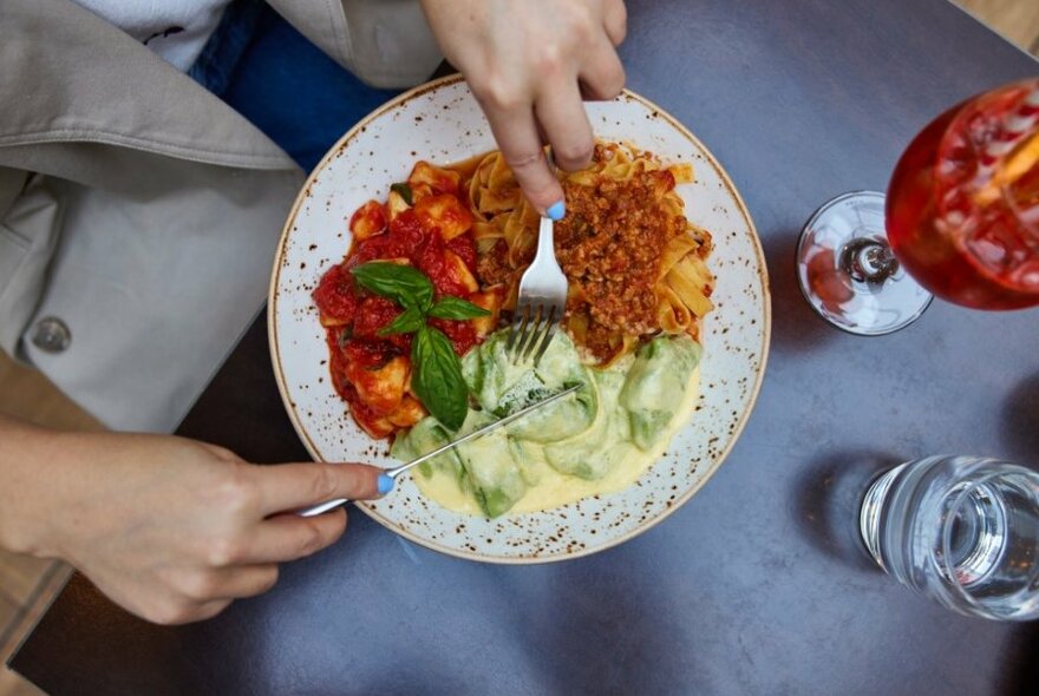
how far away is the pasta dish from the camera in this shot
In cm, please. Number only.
58.2
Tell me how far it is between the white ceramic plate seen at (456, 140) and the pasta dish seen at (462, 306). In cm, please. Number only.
11.2
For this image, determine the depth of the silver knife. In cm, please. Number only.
59.2
